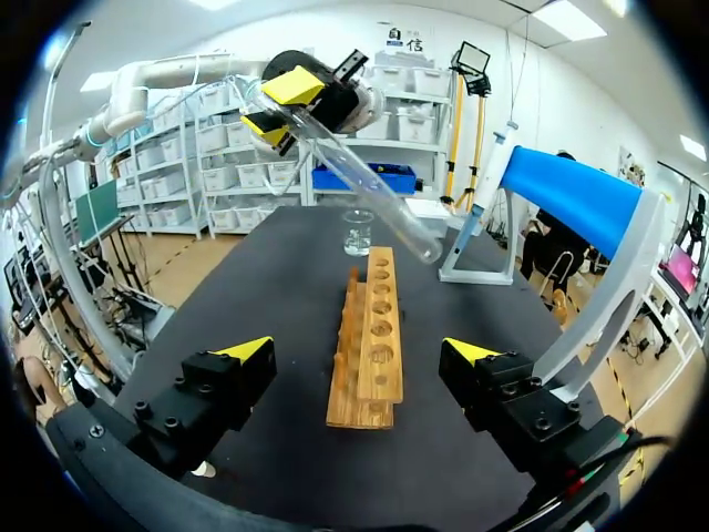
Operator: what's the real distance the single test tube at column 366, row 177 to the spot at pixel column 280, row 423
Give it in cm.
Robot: Looks like 24.9 centimeters.
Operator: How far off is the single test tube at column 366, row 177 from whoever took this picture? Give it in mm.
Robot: Roughly 150 millimeters from the viewpoint.
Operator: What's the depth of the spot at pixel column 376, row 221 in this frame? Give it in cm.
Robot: Looks like 67.7 centimeters.
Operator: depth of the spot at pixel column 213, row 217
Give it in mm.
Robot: Its depth is about 2104 millimeters.
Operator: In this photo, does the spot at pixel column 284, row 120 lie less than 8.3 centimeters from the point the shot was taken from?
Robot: no
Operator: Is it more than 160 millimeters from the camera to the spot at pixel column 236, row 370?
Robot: no
